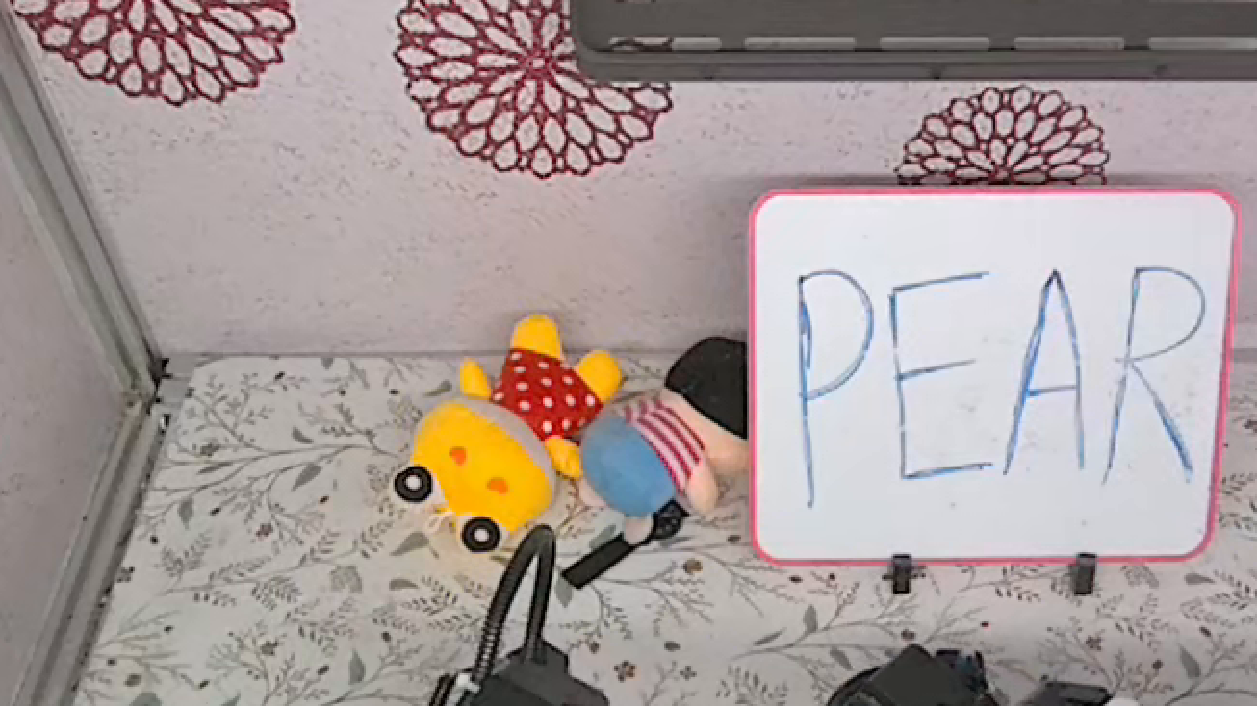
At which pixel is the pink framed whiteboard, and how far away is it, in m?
(936, 374), 1.034 m
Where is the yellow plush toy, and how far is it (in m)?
(487, 458), 1.076 m
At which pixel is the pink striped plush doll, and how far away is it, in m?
(684, 441), 1.088 m
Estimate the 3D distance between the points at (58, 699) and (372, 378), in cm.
35.9
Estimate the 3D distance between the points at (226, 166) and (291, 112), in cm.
8.0
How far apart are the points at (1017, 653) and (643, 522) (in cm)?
29.9
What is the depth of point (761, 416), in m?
1.04
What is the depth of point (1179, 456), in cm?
105.8
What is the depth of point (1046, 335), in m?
1.03
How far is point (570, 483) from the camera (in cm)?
114.0
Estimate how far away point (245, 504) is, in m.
1.14
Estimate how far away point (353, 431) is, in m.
1.19
